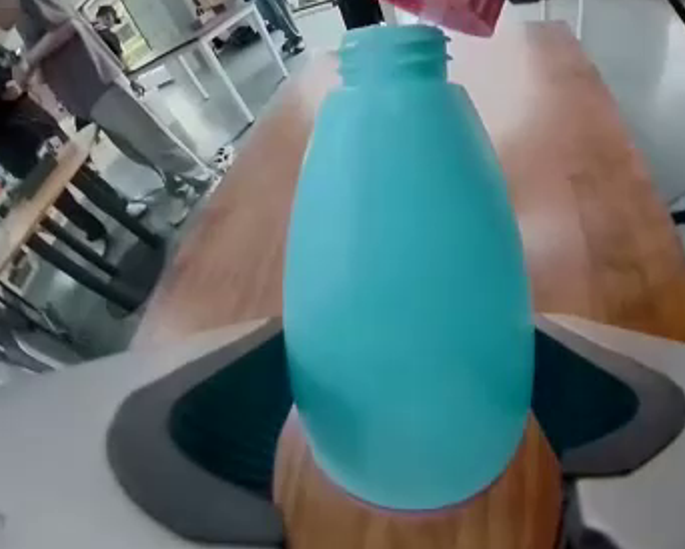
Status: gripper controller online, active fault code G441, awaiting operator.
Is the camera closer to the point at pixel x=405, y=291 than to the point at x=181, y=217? yes
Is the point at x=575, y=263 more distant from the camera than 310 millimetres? no
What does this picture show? A gripper's view of a teal bottle with a threaded neck above a wooden table, with people and other tables in the background.
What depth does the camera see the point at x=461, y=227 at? 55 millimetres
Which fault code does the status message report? G441
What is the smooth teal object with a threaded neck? It is a bottle without a cap on it.
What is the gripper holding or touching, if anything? A teal bottle
